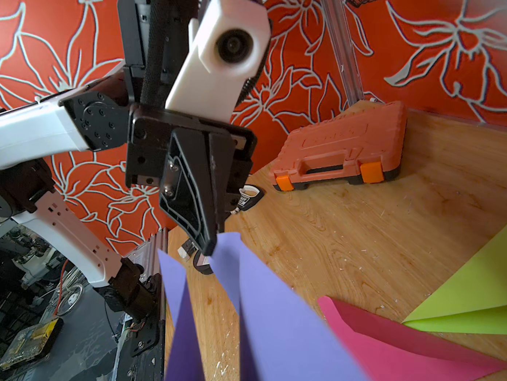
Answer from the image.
Question: how far ahead along the gripper direction is the paper at x=415, y=366
(A) 12 centimetres
(B) 4 centimetres
(C) 20 centimetres
(D) 7 centimetres
Answer: A

Question: Is the paper at x=415, y=366 right of the gripper or left of it?
(A) right
(B) left
Answer: A

